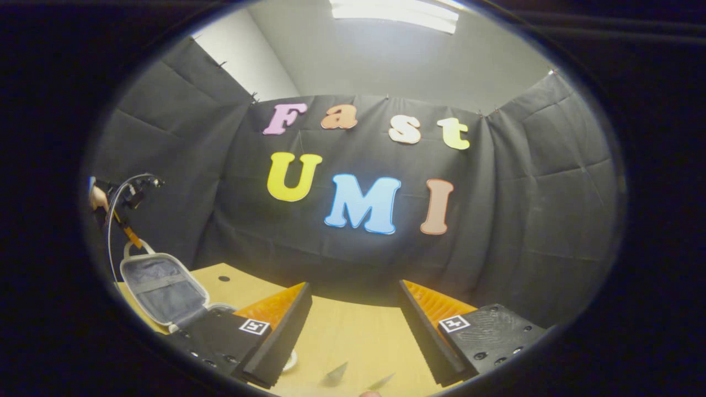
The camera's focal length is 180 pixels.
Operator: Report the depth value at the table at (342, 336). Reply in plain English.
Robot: Roughly 39.5cm.
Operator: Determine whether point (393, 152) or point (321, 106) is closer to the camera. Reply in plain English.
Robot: Point (393, 152) sits closer.
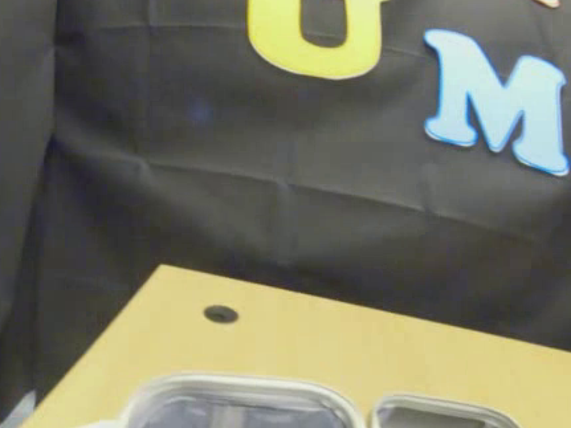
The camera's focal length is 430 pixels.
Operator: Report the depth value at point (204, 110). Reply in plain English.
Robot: Roughly 106.7cm.
